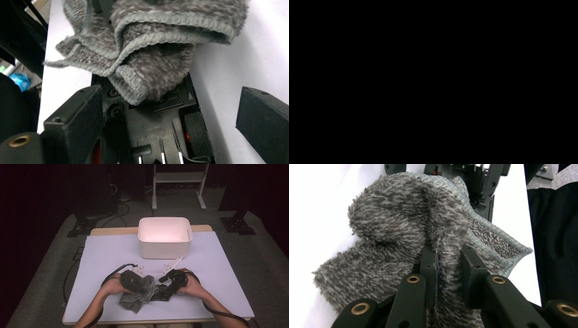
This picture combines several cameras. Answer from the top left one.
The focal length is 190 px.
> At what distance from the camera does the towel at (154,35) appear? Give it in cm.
8.8
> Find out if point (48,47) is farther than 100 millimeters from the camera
Yes.
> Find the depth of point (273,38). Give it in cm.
13.7
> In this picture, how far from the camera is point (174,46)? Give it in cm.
10.5
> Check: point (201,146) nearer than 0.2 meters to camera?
Yes.
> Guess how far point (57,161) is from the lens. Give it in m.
0.064
